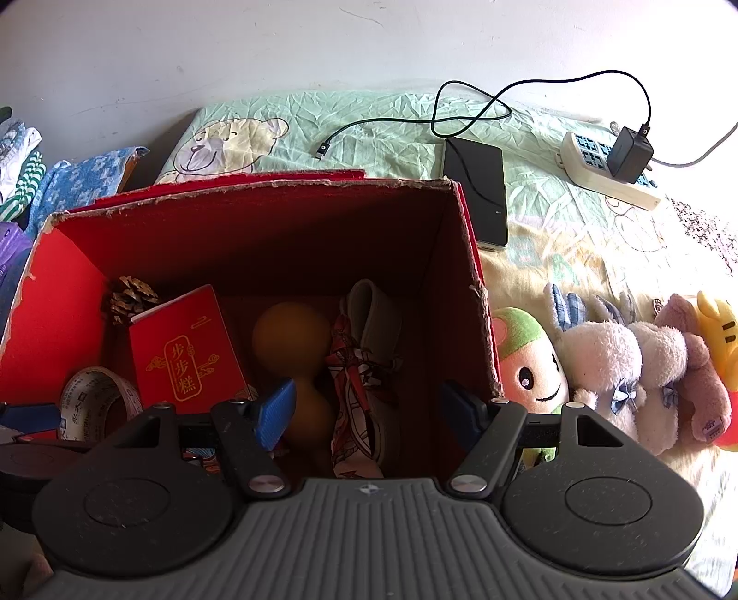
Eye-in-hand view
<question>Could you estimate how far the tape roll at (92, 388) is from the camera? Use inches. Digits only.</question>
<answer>7.8</answer>
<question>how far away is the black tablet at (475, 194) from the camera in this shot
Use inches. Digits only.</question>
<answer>13.6</answer>
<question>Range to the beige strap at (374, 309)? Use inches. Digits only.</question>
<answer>9.1</answer>
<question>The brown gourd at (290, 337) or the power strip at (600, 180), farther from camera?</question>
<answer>power strip</answer>
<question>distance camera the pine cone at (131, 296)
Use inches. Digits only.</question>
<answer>9.0</answer>
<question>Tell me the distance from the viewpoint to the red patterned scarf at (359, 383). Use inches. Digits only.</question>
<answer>8.1</answer>
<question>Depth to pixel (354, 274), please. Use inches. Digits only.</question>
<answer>10.1</answer>
